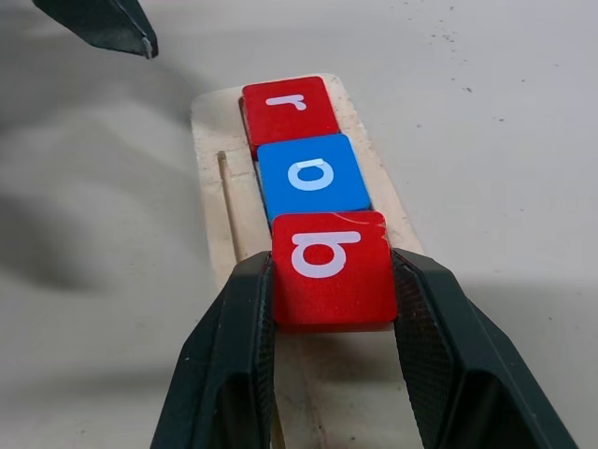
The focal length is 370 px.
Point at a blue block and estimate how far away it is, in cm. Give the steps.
Position in the image: (310, 175)
Opposite edges: (261, 184), (358, 170)
Size in the image = √((358 − 261)² + (184 − 170)²) = 98 px
True size ≈ 2.9 cm
Depth = focal length × true size / size in the image = 370 × 2.9 / 98 = 10.9 cm
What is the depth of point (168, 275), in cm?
11.0
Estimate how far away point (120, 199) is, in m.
0.124
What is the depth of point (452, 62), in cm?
15.6
